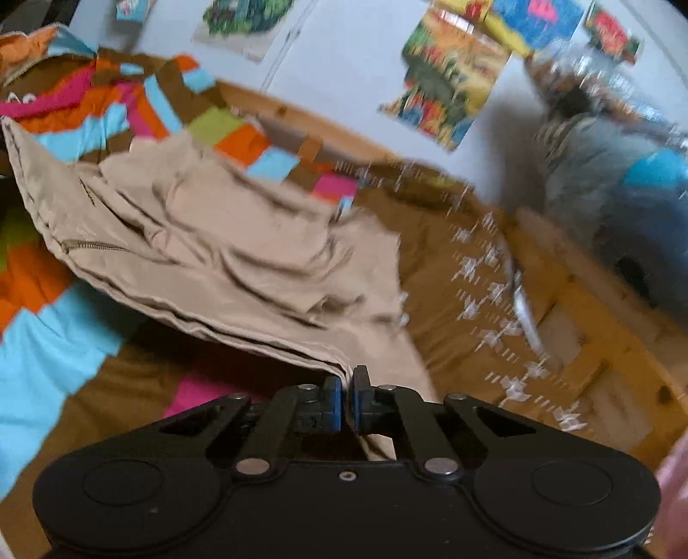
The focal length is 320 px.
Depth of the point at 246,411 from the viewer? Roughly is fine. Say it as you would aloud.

Three inches

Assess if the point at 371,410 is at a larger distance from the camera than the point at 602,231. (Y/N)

N

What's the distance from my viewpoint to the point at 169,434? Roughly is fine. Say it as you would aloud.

Three inches

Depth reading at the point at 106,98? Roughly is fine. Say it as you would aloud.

Fifteen inches

